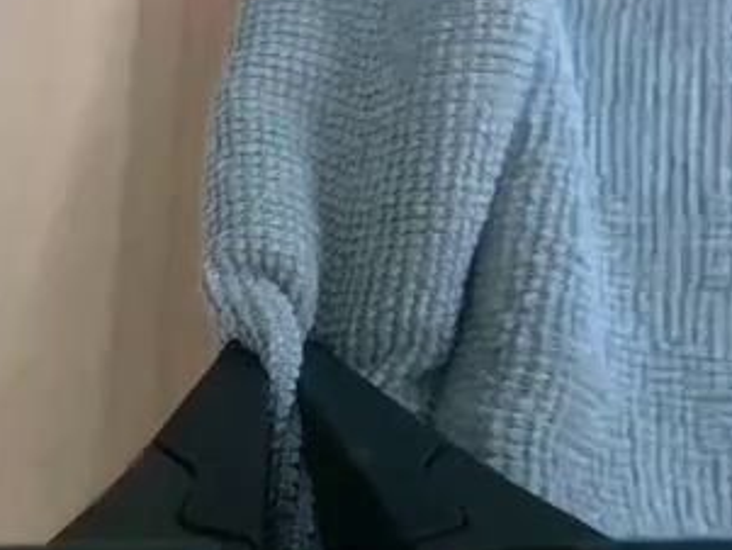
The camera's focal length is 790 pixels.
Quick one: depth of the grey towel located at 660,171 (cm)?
Its depth is about 13.4 cm.
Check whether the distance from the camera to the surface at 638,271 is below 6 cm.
Nope.
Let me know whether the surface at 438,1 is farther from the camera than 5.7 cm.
Yep.
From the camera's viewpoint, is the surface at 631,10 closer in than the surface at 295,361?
Nope.
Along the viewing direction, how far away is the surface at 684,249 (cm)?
Approximately 13.1 cm.
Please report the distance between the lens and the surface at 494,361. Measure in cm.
11.3 cm from the camera.
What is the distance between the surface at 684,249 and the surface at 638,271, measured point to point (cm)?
That's roughly 0.8 cm.
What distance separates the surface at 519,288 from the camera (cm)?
It's 11.5 cm away.
